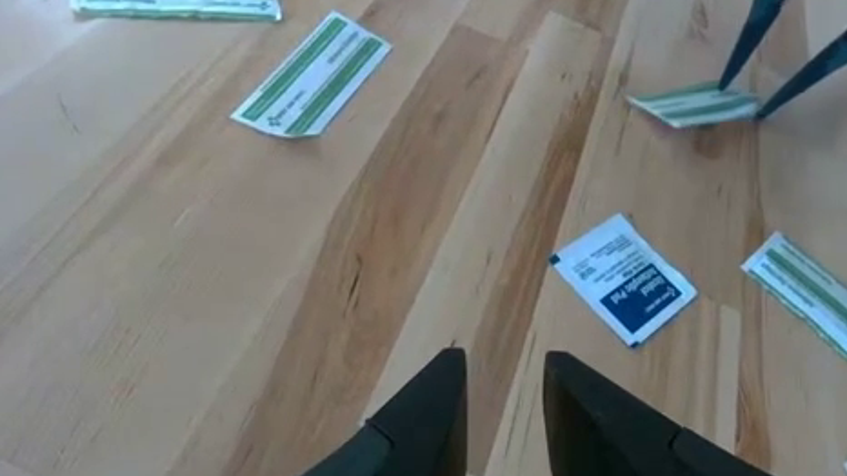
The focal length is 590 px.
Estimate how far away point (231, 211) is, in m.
0.22
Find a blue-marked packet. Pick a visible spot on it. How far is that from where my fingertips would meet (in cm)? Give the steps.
Where the fingertips would meet: at (516, 382), depth ≈ 11.0 cm
Blue-marked packet: at (633, 289), depth ≈ 24.9 cm
Forward = object depth - fingertip depth = 24.9 - 11.0 = 13.9 cm
Right of the fingertips ≈ 6.2 cm
Down from the fingertips ≈ -1.5 cm
Total distance = √(forward² + right² + down²) = √(13.9² + 6.2² + (-1.5)²) = 15.3 cm
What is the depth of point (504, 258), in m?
0.24
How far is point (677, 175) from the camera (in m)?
0.30
